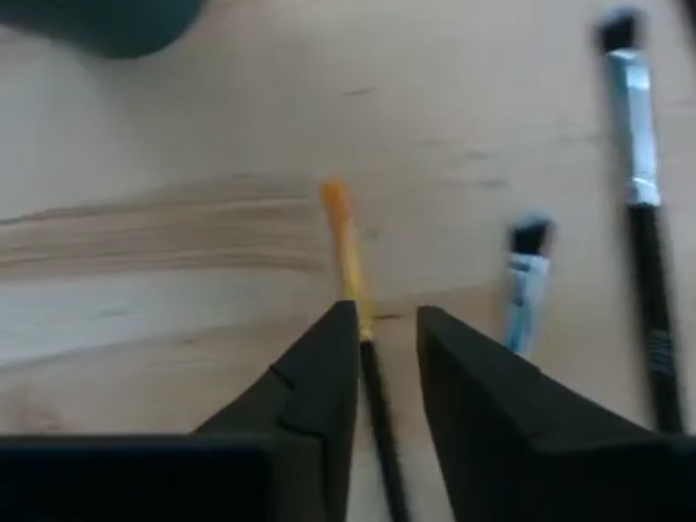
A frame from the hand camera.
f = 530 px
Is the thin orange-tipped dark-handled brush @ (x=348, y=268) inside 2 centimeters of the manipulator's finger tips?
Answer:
No
